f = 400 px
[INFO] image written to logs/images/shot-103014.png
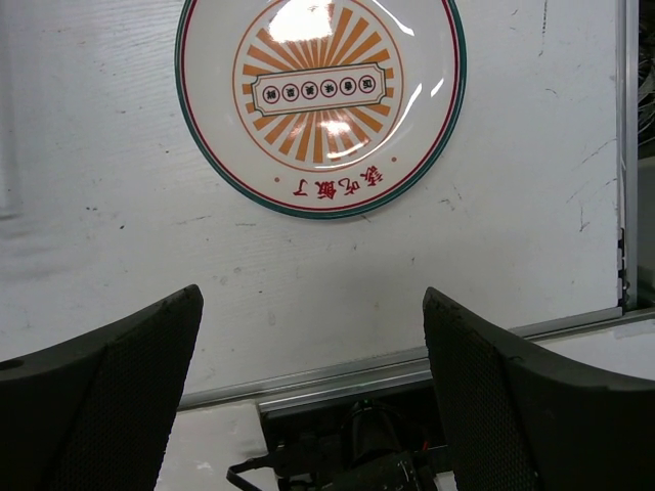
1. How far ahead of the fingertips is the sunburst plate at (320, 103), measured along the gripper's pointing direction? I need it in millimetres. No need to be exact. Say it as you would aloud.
one hundred eighty-nine millimetres
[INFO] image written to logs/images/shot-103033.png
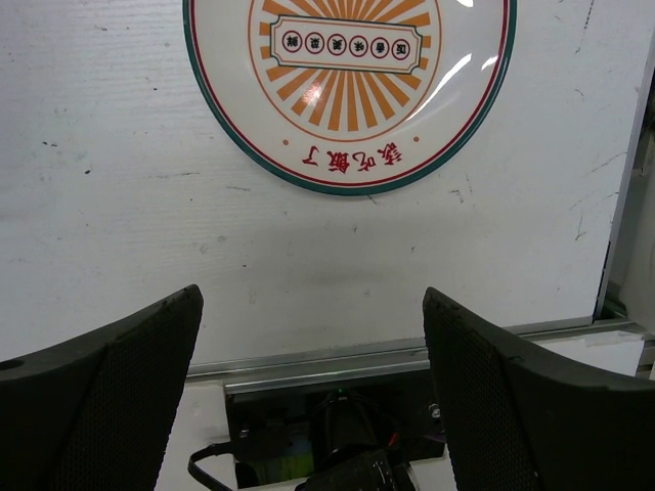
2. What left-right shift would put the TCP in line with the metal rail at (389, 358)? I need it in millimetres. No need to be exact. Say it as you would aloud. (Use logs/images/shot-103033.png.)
right sixty millimetres
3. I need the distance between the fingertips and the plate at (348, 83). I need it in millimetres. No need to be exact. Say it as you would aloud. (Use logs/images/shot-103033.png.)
one hundred seventy millimetres
